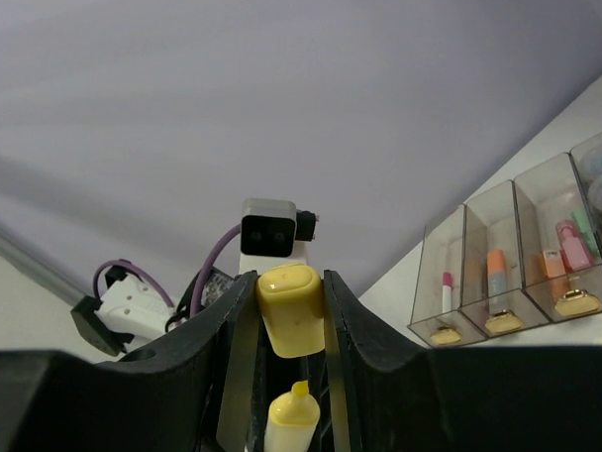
need distance pixel <335, 101> to pixel <27, 139>
Report lengths in metres. Tell me briefly.
Answer: 0.545m or so.
need distance pixel <395, 442> to pixel <451, 288>
Report lengths in metres. Tell me briefly.
Answer: 0.603m or so.
need distance pixel <285, 293> to pixel <311, 192>
Report lengths in metres. Tell me briefly.
Answer: 0.625m or so.
